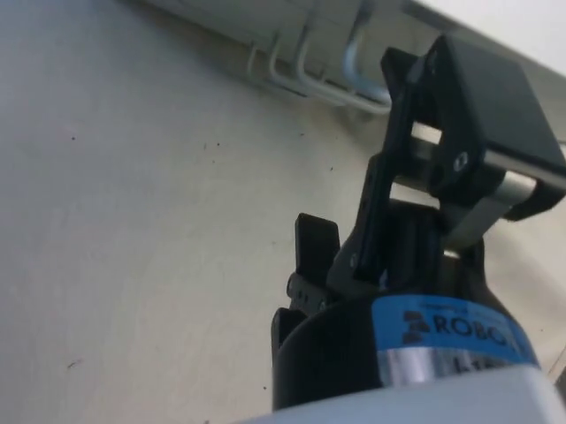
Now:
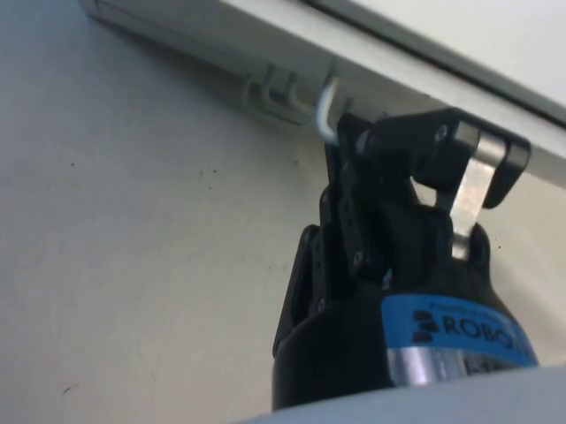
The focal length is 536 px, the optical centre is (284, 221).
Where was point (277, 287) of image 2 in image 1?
[281, 262]
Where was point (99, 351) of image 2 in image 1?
[102, 326]
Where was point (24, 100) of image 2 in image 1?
[18, 70]
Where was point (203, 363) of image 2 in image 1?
[208, 338]
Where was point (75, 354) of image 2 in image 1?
[78, 330]
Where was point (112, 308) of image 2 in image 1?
[115, 284]
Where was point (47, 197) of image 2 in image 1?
[45, 171]
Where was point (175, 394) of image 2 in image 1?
[180, 368]
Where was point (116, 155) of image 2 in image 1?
[115, 128]
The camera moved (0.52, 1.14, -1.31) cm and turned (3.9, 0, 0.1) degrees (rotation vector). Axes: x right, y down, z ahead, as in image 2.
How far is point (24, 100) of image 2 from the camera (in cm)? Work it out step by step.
In image 1: (18, 70)
Lens distortion: small
Corrected for the turn = (18, 70) rotated by (-3.9, 0, -0.1) degrees = (22, 109)
Shift in y = 109 - 100 = 9 px, too small to triangulate
Depth ≈ 47.7 cm
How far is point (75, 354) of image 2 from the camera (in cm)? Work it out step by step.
In image 1: (78, 330)
Lens distortion: small
Corrected for the turn = (78, 330) rotated by (-3.9, 0, -0.1) degrees = (75, 369)
Shift in y = 369 - 354 = 15 px
Pixels from centre = 369 - 221 = 148 px
Depth = (focal length · move down - pixels from centre · move ahead) / shift = (536 · 1.14 - 148 · (-1.31)) / 15 = (611.04 - (-193.88)) / 15 = 804.92 / 15 = 53.7 cm
